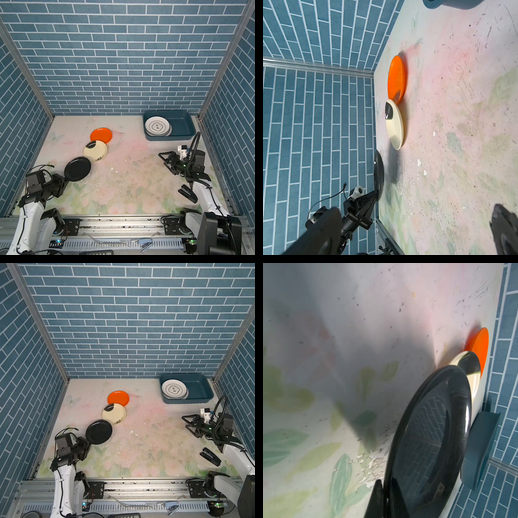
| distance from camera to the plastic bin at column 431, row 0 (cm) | 22.1 |
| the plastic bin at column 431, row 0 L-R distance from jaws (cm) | right 2.8 |
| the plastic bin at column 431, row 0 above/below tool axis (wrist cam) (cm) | up 12.3 |
